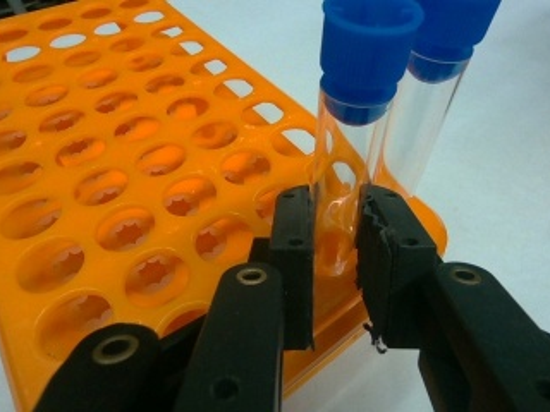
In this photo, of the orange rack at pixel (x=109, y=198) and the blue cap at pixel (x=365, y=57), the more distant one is the orange rack.
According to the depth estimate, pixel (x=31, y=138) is 15.1 cm from the camera.
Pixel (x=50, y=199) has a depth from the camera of 13.1 cm.
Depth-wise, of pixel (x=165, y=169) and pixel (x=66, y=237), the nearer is pixel (x=66, y=237).
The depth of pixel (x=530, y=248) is 16.4 cm.
